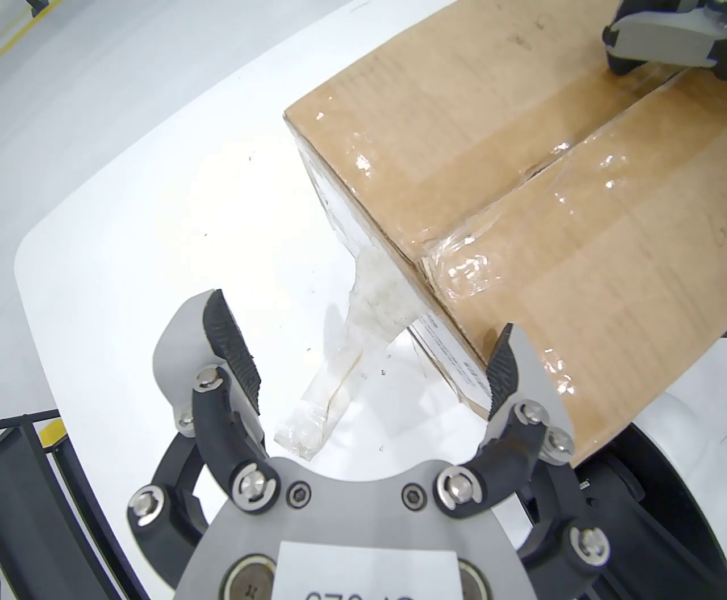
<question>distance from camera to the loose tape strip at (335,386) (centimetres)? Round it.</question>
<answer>29 centimetres</answer>
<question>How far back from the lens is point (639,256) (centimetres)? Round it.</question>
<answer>12 centimetres</answer>
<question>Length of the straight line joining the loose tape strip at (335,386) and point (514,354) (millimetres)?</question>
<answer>217 millimetres</answer>
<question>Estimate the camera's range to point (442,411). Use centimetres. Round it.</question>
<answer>27 centimetres</answer>
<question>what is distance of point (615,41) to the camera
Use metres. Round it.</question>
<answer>0.12 metres</answer>
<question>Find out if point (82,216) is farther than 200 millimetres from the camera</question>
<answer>Yes</answer>
